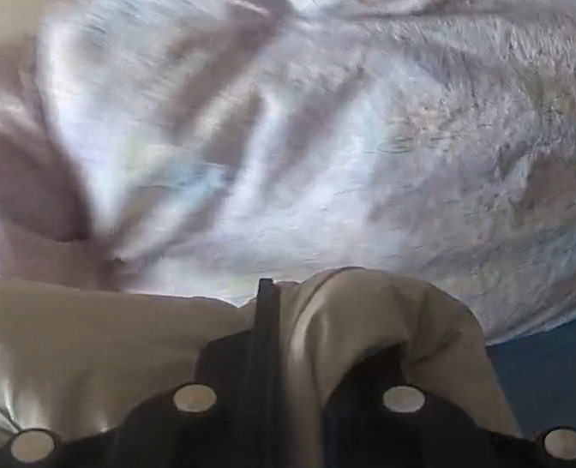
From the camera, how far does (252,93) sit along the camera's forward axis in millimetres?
307

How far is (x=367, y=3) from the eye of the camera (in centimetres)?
28.5

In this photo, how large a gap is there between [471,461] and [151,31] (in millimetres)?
309

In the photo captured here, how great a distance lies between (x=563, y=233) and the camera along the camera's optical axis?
0.302m

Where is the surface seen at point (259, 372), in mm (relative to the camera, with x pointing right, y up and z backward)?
(-5, -25, -91)

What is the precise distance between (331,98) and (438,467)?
25.9 centimetres

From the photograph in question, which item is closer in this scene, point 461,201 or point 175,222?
point 461,201

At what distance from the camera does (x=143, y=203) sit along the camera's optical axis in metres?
0.365

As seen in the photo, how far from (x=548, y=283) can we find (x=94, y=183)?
0.324 meters

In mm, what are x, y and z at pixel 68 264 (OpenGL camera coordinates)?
(-179, -28, -406)

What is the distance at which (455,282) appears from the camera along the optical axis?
1.066ft

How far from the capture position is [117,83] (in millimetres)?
320

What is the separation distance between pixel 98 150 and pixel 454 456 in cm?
32.8

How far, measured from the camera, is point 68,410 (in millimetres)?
109

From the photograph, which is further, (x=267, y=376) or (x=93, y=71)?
(x=93, y=71)

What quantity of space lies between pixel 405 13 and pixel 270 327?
24.3cm

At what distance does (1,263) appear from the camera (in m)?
0.371

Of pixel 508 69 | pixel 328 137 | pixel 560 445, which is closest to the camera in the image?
pixel 560 445

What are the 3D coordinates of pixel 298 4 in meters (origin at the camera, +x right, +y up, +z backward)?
(0.006, 0.136, -0.293)

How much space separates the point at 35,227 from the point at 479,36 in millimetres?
347

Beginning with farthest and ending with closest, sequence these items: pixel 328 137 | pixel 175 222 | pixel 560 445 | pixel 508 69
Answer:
pixel 175 222, pixel 328 137, pixel 508 69, pixel 560 445

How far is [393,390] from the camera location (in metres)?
0.084

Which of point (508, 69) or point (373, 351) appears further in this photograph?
point (508, 69)
